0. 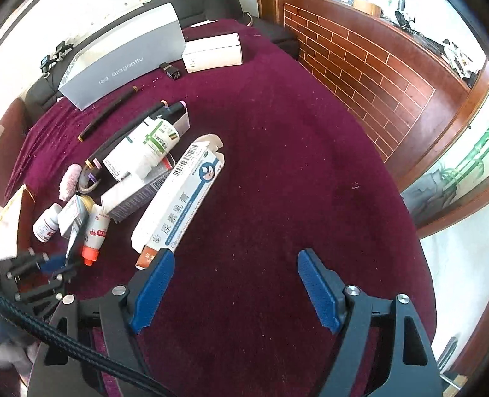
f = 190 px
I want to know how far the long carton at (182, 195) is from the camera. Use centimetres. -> 17.2 centimeters
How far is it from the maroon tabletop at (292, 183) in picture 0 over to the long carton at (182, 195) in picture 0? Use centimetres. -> 10.7 centimeters
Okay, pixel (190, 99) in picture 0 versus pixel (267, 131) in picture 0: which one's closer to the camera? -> Pixel (267, 131) in picture 0
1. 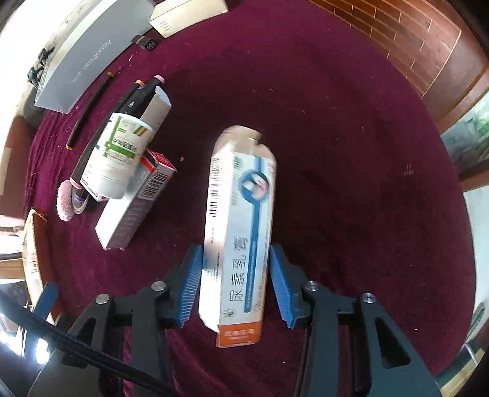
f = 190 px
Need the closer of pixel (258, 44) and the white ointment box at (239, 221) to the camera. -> The white ointment box at (239, 221)
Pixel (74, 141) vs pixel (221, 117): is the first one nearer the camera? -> No
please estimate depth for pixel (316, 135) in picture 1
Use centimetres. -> 12.4 centimeters
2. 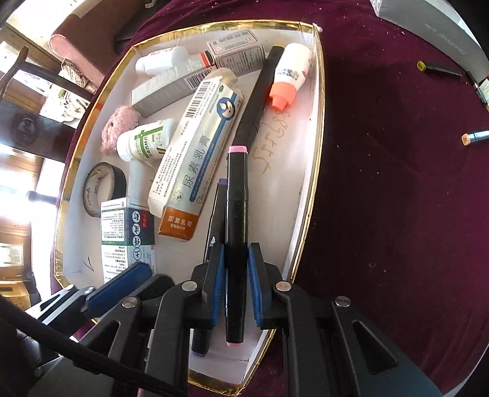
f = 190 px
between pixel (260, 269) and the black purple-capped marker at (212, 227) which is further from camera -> The black purple-capped marker at (212, 227)
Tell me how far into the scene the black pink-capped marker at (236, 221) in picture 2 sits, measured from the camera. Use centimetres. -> 11.8 centimeters
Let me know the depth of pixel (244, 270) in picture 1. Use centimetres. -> 10.5 centimeters
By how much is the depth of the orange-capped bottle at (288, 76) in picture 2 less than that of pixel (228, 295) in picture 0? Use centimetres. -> 2.2 centimeters
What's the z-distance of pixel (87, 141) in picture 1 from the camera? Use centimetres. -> 20.7 centimeters
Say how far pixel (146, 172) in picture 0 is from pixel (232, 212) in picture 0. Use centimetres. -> 8.9 centimeters
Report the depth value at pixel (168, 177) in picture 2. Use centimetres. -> 13.2 centimeters
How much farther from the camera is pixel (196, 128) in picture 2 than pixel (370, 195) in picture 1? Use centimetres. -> 2.7 centimeters
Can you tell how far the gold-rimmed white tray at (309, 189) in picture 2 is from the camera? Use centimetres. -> 10.0 centimeters
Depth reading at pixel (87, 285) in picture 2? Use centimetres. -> 15.4 centimeters
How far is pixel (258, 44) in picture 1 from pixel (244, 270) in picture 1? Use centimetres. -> 19.6 centimeters
